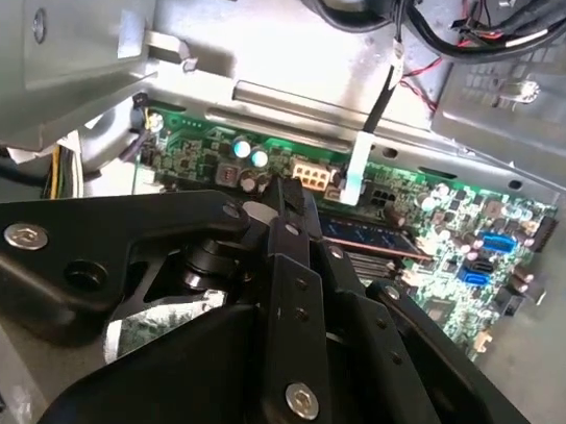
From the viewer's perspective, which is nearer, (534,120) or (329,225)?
(534,120)

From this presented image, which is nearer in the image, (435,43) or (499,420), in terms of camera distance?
(499,420)

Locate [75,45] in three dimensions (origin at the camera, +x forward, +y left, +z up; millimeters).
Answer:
(93, 47, 38)

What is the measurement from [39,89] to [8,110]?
1.2 centimetres

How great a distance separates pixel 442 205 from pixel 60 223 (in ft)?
0.689

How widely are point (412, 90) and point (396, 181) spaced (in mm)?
49

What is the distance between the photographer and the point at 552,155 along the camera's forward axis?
14.8 centimetres

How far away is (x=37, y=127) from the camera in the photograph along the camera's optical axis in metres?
0.071

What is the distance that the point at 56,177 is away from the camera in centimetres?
20.0

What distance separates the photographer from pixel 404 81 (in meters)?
0.223

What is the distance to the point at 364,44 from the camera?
0.213 meters

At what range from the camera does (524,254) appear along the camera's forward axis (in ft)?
0.852

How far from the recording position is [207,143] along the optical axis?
0.206 metres

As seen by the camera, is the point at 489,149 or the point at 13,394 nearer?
the point at 13,394

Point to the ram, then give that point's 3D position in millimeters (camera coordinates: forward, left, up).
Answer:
[365,237], at (214, -43, -13)

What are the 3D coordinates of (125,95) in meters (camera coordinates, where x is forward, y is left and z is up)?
(0.125, 0.048, 0.036)

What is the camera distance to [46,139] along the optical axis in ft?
0.232

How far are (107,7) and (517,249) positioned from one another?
25.5cm
